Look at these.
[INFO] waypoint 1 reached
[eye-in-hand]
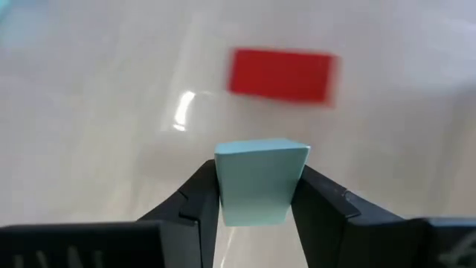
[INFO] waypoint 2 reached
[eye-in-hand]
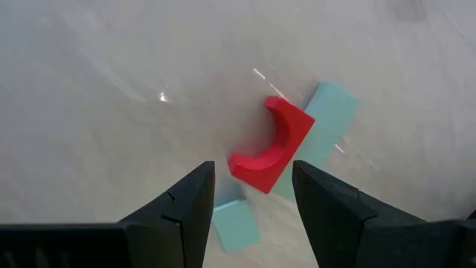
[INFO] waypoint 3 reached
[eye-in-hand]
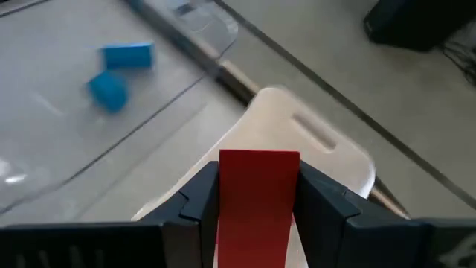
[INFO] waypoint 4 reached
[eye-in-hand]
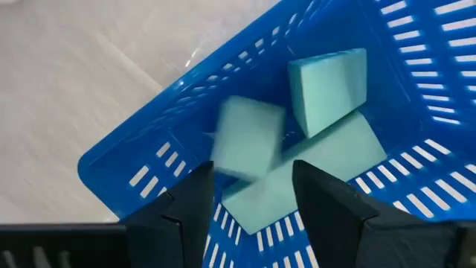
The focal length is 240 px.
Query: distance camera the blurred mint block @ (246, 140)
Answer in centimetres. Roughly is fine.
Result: 13
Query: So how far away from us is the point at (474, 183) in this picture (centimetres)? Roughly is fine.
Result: 11
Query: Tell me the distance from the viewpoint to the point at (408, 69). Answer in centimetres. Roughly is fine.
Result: 13
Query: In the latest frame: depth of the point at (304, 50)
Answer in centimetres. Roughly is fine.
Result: 13
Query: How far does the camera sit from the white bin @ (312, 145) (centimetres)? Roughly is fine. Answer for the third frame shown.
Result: 27
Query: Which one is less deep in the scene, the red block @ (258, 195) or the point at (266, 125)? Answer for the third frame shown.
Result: red block @ (258, 195)
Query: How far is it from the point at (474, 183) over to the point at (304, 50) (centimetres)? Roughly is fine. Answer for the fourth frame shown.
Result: 10
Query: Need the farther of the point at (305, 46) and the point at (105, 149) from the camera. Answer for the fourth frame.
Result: point at (305, 46)
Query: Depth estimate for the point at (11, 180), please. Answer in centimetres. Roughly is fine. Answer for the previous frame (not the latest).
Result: 22
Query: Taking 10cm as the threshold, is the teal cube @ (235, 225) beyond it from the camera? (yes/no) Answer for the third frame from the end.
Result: yes
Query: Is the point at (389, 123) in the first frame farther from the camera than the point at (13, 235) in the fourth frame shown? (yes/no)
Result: yes
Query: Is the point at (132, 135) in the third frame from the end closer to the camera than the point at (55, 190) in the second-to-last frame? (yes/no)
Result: yes
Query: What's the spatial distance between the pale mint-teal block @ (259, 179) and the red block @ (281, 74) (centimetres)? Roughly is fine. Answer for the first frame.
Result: 9
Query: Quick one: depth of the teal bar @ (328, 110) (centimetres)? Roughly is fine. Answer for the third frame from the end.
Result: 19
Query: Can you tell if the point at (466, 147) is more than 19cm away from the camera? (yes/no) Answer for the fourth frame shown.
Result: no
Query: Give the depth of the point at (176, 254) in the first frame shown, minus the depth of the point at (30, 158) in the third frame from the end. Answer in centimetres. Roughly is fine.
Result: -13
